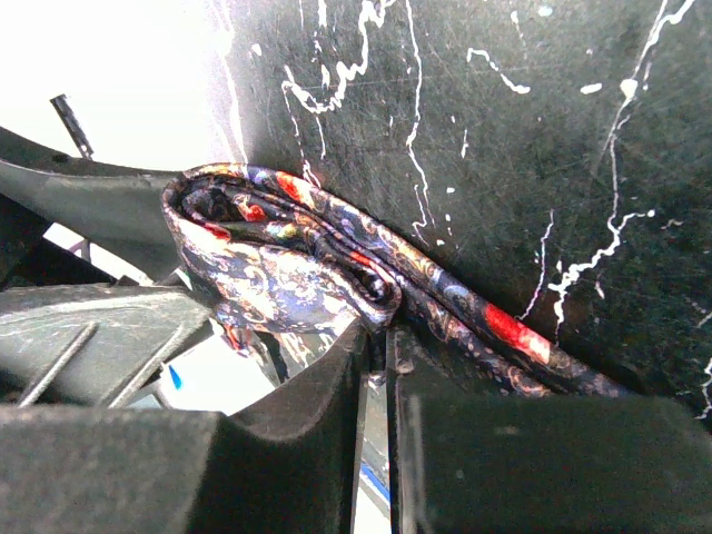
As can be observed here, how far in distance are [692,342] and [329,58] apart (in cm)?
9.4

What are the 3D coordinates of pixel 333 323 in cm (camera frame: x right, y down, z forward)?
(-0.7, 1.7, 14.7)

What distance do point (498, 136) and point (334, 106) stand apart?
52 millimetres

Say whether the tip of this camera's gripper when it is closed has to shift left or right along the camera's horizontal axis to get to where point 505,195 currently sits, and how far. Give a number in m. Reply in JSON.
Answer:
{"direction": "right", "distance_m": 0.022}

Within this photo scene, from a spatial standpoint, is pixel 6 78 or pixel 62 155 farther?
pixel 6 78

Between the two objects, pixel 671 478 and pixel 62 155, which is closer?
pixel 671 478

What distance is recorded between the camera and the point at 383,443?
26.1 cm

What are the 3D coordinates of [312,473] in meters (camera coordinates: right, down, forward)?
(-0.005, 0.026, 0.061)

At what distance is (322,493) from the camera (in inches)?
2.71

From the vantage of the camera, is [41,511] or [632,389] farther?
[632,389]

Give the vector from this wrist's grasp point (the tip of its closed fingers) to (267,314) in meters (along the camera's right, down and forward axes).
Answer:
(-0.035, -0.004, 0.009)

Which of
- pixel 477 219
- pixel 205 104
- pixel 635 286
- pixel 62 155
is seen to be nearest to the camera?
pixel 635 286

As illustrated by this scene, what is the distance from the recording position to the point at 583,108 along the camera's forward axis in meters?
0.068

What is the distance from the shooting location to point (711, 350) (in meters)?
0.070

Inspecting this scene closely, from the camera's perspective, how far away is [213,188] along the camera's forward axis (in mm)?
167

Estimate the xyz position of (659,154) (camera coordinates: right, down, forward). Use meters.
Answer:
(0.041, -0.015, 0.062)

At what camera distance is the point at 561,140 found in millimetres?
73

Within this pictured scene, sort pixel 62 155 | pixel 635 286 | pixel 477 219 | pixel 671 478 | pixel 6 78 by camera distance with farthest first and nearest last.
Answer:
pixel 6 78, pixel 62 155, pixel 477 219, pixel 635 286, pixel 671 478

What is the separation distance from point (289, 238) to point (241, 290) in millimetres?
23

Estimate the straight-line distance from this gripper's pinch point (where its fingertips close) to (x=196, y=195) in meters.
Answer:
0.076

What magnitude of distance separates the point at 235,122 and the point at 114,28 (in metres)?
0.112

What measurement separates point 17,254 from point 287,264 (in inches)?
5.26

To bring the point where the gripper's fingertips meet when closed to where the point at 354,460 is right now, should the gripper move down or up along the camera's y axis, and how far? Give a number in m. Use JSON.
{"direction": "down", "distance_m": 0.028}

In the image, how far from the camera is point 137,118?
302 millimetres

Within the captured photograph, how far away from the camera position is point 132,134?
0.338 meters

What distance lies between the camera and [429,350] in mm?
133

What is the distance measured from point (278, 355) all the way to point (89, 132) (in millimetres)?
327
